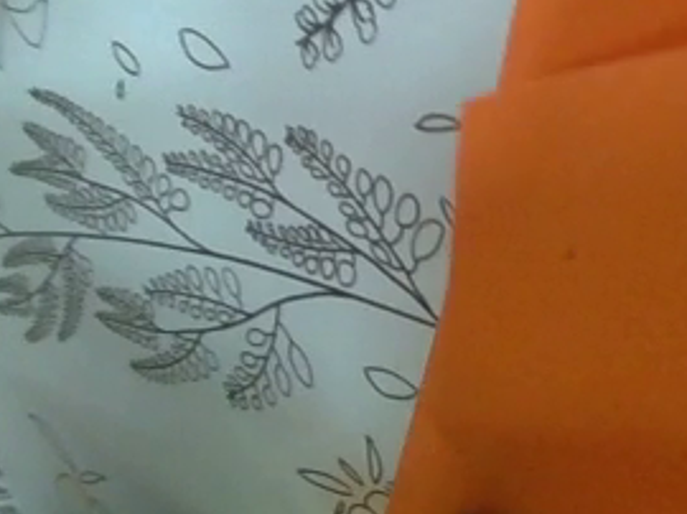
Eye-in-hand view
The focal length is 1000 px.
### From where this photo was taken, how far away is point (85, 118) in centimeters? Leave out the unit.
11.7

### Judging by depth only, is point (634, 52) nearer to the viewer than point (367, 408)?
Yep.

### Tell me which of point (26, 304) and point (400, 220) is more distant from the lens.
point (26, 304)

### What's the straight distance from point (29, 212) over to point (26, 304) in centimeters? Leave out the unit.
1.5

### Between point (29, 212) and point (212, 13), what's closest to the camera?
point (212, 13)

### Estimate the true distance between point (367, 408) and point (634, 52). [centimeters] Leave out the unit.
4.9

